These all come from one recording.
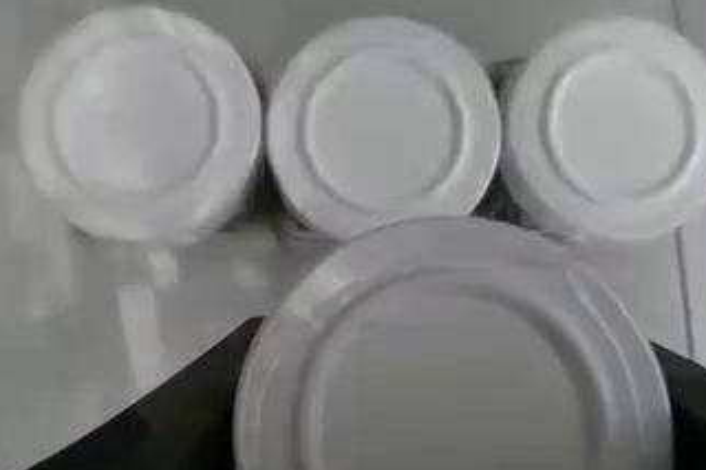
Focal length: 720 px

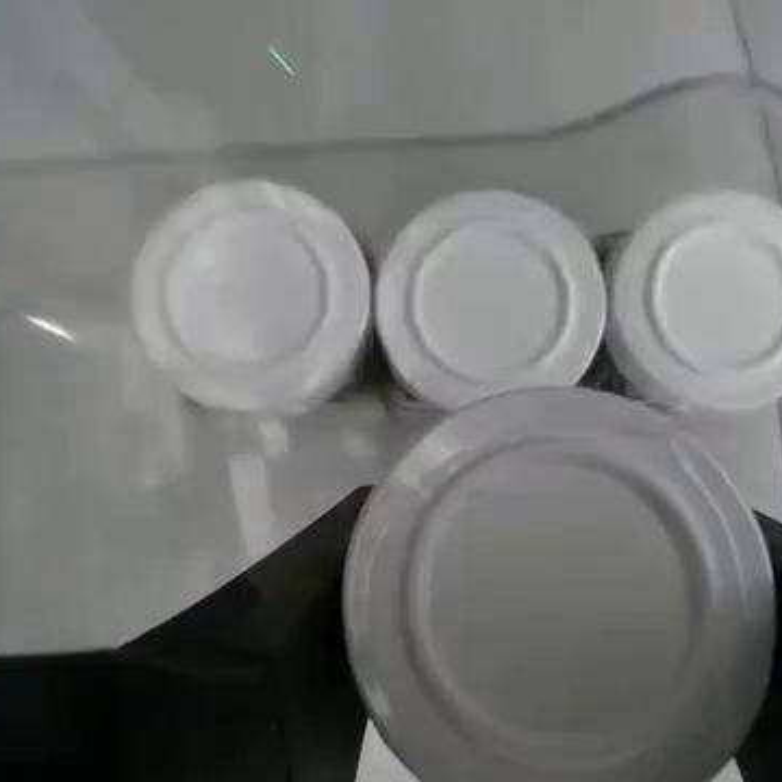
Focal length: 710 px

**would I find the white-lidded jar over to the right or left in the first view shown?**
left

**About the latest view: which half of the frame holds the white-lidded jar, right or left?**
left

